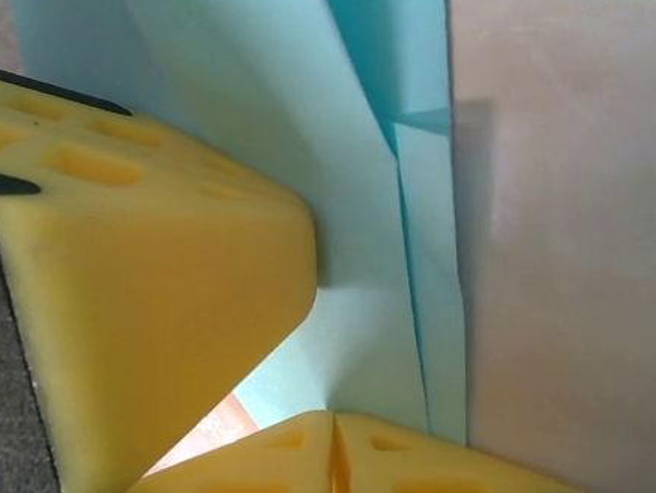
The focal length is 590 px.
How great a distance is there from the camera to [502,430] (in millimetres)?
73

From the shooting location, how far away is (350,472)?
72 millimetres

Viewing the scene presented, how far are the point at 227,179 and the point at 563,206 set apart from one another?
0.041 meters

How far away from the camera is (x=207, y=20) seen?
0.268 feet

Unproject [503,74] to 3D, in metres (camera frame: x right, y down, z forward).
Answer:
(0.018, -0.017, 0.058)

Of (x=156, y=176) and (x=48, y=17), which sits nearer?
(x=156, y=176)

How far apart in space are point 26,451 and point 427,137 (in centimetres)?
5.1

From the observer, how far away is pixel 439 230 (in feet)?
0.225

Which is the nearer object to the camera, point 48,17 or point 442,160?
point 442,160

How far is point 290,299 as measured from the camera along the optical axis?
0.078 metres

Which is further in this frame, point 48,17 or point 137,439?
point 48,17

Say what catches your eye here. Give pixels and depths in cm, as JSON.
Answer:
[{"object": "paper", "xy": [356, 75], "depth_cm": 6.9}]

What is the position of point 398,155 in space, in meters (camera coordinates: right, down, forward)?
(0.008, -0.011, 0.069)

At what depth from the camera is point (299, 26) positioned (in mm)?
72

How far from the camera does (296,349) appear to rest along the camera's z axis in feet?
0.309

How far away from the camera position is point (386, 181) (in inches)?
2.80

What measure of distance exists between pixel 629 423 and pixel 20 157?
6.9 cm

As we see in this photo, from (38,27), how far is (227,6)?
55 mm
